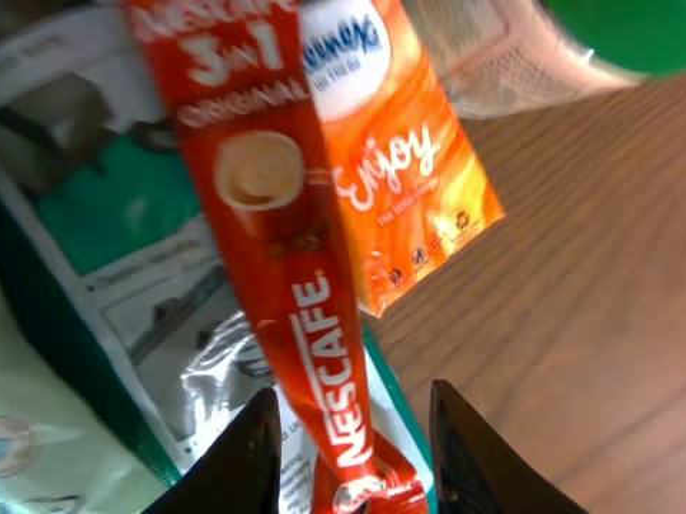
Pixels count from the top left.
Q1. is the point at x=522, y=209 further away than 400mm from cam
A1. no

Q2. What's the distance from my viewpoint to the point at x=117, y=150? A rough figure will do. Tell me briefly.
A2. It's roughly 99mm from the lens.

Q3. So which is further, the point at x=480, y=323 or the point at x=307, y=209? Tell me briefly.
A3. The point at x=480, y=323.

